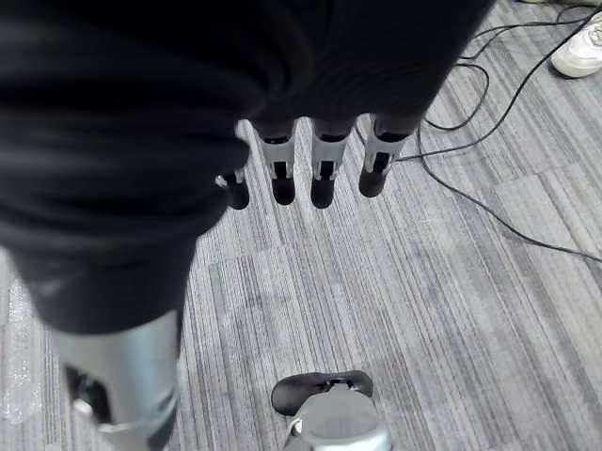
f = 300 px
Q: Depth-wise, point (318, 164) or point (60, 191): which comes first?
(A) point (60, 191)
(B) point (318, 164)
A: A
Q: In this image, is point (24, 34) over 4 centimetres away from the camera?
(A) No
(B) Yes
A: B
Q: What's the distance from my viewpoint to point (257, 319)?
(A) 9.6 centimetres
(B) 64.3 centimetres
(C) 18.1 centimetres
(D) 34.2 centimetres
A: B
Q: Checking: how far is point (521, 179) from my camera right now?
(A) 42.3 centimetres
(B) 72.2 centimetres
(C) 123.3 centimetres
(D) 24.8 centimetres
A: B
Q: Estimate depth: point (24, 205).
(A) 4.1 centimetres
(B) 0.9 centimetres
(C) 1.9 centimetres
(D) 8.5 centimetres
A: D
